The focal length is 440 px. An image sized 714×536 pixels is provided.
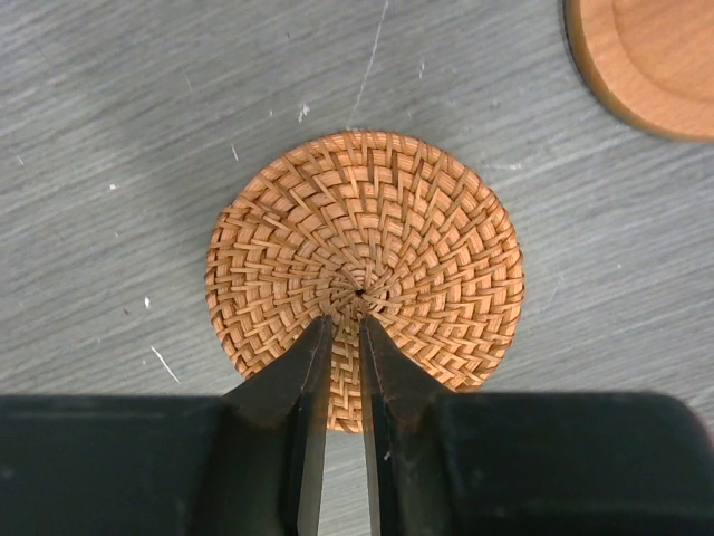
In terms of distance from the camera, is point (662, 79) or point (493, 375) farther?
point (493, 375)

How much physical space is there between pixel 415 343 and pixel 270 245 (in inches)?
2.32

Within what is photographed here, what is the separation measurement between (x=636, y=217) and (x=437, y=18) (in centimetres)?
9.0

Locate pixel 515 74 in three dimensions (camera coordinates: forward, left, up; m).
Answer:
(0.132, -0.050, 0.060)

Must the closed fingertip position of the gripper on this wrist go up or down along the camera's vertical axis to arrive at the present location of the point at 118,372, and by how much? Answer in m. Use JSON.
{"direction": "down", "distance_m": 0.020}

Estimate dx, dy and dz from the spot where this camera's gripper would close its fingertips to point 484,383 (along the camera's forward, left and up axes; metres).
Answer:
(0.011, -0.051, -0.023)

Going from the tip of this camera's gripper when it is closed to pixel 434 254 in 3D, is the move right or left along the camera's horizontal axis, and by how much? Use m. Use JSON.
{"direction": "right", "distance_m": 0.029}

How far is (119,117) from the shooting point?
139mm

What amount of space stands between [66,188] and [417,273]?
0.120 meters

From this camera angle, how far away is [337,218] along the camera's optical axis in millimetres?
140

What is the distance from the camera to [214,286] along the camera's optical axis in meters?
0.148

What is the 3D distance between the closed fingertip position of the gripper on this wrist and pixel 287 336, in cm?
2.1

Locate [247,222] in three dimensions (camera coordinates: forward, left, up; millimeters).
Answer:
(143, 34, 16)

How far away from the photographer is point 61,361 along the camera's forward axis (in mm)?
164

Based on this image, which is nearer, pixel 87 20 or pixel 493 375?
pixel 87 20

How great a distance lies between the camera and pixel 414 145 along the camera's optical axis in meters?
0.133

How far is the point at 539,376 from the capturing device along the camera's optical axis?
0.527ft

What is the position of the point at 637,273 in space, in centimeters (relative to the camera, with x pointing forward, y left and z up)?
(14.9, -9.8, 0.0)

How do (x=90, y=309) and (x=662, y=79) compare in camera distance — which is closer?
(x=662, y=79)

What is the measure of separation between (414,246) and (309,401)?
0.075 meters

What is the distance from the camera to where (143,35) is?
0.132m

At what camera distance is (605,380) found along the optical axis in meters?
0.160

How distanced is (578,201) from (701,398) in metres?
0.092

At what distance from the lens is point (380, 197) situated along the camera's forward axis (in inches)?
5.42

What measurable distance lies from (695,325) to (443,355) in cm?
9.1
